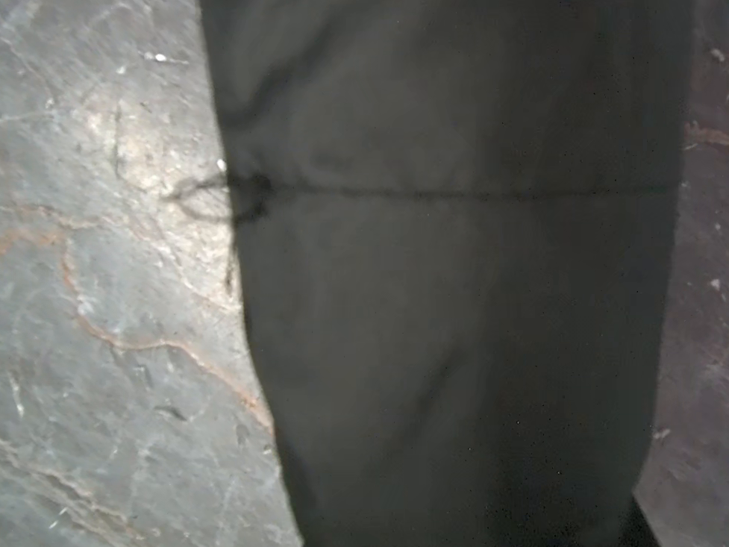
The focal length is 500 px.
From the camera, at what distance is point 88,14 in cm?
11.9

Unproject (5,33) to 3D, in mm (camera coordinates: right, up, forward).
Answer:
(-75, 49, 122)

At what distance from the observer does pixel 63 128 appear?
124 millimetres

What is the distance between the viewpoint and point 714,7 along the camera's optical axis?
9.7cm

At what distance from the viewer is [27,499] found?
0.462ft

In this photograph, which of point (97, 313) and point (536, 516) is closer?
point (536, 516)

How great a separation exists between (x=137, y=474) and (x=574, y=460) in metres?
0.108

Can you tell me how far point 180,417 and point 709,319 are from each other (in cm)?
12.8

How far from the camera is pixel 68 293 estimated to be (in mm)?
130

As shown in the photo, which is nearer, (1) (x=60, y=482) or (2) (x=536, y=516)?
(2) (x=536, y=516)

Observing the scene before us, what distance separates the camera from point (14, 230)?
0.425 ft

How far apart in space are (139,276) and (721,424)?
143mm

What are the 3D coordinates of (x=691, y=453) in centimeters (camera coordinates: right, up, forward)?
(8.2, -4.2, 11.5)

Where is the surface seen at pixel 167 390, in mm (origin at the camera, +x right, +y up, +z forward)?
(-44, -25, 131)

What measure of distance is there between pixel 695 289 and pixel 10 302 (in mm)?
159

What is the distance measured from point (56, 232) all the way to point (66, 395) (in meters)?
0.035

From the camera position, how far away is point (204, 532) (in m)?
0.136

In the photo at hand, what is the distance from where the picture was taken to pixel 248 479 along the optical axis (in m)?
0.132

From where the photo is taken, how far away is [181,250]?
0.125m

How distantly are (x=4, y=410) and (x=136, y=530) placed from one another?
4.0cm
